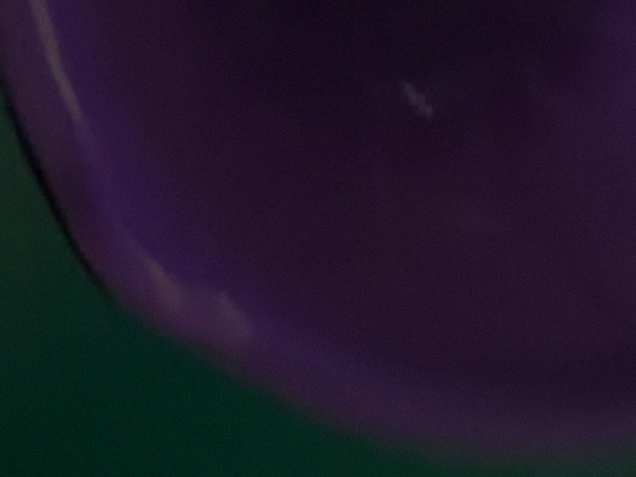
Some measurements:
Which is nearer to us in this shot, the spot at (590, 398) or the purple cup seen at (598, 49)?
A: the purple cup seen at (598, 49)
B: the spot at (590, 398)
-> B: the spot at (590, 398)
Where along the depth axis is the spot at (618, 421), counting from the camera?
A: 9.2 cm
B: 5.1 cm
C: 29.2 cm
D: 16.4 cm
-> D: 16.4 cm
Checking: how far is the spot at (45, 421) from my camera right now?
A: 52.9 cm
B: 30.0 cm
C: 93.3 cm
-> B: 30.0 cm
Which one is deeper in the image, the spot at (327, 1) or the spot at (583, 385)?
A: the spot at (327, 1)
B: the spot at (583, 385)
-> A: the spot at (327, 1)
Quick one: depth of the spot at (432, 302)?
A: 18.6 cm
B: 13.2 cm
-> A: 18.6 cm
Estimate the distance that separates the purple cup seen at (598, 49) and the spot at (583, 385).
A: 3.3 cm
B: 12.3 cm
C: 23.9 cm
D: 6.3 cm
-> B: 12.3 cm
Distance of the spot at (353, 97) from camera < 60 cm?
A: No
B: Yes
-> B: Yes
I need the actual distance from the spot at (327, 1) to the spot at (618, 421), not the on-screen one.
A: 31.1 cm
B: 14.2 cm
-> B: 14.2 cm
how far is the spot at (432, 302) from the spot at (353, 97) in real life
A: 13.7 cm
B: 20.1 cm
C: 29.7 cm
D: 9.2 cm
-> D: 9.2 cm
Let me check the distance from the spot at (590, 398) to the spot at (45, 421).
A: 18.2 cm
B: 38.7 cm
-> A: 18.2 cm
